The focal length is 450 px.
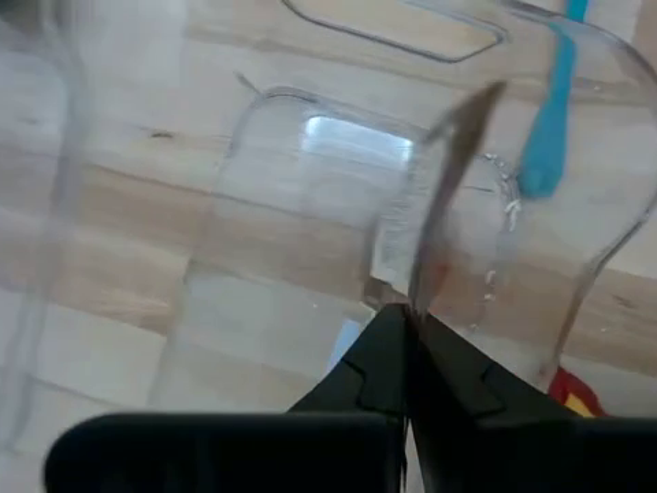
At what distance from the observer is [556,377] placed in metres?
0.201

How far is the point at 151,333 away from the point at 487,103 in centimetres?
20.9

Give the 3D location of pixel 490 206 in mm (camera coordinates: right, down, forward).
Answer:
(77, -19, 205)

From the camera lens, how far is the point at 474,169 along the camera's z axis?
206 mm

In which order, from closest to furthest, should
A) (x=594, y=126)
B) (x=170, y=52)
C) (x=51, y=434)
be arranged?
(x=594, y=126) → (x=170, y=52) → (x=51, y=434)

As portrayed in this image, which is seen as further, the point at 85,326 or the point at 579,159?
the point at 85,326

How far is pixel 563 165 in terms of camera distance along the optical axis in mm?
197

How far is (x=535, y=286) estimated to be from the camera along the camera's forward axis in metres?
0.202

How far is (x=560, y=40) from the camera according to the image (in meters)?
0.196

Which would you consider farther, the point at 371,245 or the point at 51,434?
the point at 51,434

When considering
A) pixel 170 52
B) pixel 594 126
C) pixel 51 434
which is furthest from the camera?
pixel 51 434

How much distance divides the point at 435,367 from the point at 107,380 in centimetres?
23.2

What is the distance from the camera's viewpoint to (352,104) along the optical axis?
21.8cm

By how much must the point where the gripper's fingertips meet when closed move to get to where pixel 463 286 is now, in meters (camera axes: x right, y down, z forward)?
(0.046, 0.000, 0.101)

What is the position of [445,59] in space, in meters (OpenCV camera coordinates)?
(0.056, -0.089, 0.208)

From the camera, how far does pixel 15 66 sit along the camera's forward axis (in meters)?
0.257

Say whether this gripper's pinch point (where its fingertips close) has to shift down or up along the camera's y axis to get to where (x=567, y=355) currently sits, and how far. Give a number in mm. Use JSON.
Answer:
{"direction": "down", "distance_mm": 32}

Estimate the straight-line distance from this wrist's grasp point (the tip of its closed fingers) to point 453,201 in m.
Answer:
0.117

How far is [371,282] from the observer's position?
0.219 meters

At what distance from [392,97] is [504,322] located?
0.121m

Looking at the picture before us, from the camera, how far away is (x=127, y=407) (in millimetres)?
249

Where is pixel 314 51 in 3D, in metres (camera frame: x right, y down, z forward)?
(-0.007, -0.097, 0.222)

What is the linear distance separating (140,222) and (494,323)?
19.0 centimetres

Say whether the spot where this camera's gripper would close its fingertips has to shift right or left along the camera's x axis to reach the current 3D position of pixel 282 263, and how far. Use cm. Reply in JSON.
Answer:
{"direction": "left", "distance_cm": 4.2}

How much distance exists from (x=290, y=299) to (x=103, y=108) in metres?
0.144

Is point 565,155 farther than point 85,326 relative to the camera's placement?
No

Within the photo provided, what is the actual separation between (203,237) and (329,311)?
0.076 metres
